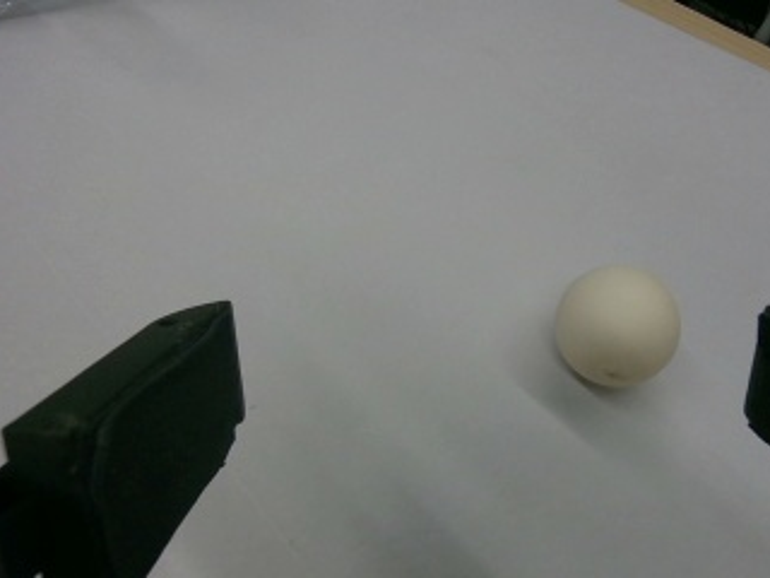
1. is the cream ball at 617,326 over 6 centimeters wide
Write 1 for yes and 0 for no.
0
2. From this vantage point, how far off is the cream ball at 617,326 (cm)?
It's about 16.0 centimeters away.
